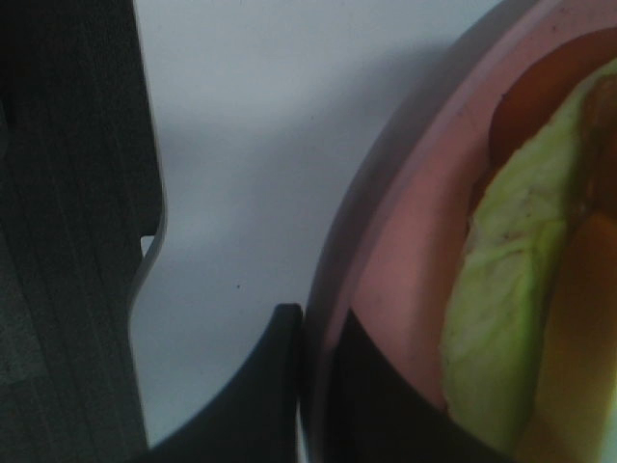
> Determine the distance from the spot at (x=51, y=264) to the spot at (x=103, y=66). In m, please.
Estimated: 0.417 metres.
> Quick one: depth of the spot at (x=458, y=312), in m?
0.119 metres, roughly.
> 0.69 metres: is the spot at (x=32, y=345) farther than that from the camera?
yes
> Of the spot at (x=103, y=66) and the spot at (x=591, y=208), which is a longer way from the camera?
It's the spot at (x=103, y=66).
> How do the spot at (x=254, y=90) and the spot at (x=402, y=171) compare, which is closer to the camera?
The spot at (x=402, y=171) is nearer the lens.
